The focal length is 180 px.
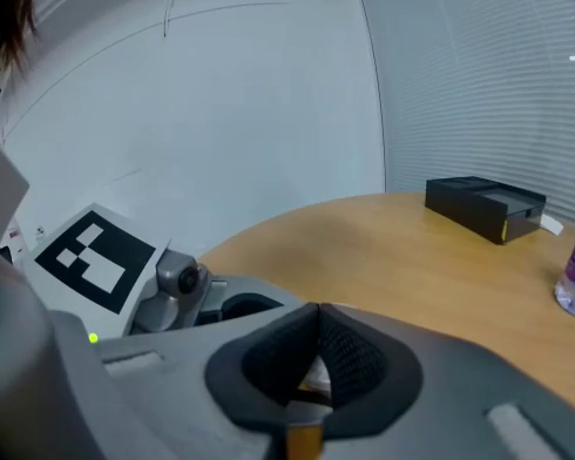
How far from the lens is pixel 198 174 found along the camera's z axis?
1.130 meters

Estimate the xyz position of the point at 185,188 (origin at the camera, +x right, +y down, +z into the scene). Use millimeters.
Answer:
(-710, -275, 1156)

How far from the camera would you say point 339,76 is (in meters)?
0.938

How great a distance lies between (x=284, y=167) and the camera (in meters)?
1.150

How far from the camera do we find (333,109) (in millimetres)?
1022

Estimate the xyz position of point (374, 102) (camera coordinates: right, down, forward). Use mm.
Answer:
(525, -808, 861)

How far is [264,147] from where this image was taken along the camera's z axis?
109.6 cm

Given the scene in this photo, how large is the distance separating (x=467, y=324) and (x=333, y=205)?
50.9 cm

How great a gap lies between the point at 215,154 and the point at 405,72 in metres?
1.226

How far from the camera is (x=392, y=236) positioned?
32.1 cm

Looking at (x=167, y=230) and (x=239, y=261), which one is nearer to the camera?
(x=239, y=261)

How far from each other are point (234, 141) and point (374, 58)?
1062mm

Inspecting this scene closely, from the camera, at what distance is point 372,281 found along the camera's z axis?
0.228 metres

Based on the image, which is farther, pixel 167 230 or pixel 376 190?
pixel 167 230

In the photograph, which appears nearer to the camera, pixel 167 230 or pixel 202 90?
pixel 202 90

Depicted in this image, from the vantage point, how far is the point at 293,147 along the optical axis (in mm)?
1106

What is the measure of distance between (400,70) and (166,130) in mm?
1485
